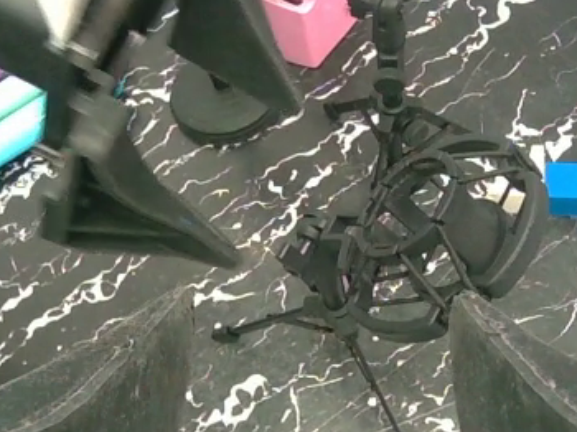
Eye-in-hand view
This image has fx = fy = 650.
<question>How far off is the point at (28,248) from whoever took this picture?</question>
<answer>0.590 m.</answer>
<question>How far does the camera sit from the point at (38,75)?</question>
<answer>0.240 m.</answer>
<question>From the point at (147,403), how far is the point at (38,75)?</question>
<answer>0.165 m.</answer>
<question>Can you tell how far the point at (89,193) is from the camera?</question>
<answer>0.255 m.</answer>
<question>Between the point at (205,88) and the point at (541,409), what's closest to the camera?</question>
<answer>The point at (541,409).</answer>
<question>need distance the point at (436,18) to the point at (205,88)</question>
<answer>0.240 m.</answer>
